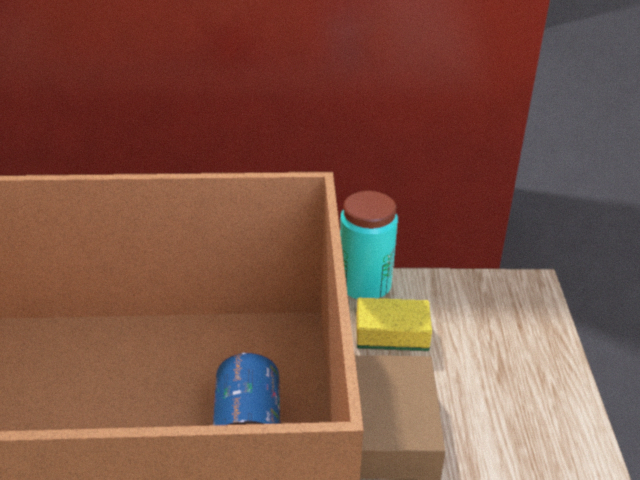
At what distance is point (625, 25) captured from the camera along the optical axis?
11.784ft

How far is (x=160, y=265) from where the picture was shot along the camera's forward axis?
109.3 cm

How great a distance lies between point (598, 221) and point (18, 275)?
71.11 inches

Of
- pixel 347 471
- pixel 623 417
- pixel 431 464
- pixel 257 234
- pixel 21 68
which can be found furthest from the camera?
pixel 623 417

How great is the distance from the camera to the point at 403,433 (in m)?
0.931

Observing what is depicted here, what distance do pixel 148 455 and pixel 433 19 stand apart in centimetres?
87.1

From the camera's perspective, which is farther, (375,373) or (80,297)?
(80,297)

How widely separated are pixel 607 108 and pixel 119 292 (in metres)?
2.333

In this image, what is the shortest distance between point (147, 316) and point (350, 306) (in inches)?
10.77

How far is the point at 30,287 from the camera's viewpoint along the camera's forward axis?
43.44 inches

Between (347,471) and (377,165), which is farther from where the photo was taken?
(377,165)

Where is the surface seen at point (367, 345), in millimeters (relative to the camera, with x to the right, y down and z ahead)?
(61, 136, 1102)

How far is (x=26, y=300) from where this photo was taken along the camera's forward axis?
111.6 centimetres

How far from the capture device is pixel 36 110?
142.3 centimetres

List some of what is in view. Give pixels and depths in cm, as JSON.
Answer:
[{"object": "jar", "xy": [368, 243], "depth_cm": 111.4}, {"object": "sponge", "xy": [393, 324], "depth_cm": 109.0}]

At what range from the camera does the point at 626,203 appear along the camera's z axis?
8.297 ft

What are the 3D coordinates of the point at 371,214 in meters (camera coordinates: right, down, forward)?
(0.067, -0.033, 1.105)

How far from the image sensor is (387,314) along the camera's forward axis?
3.624 feet
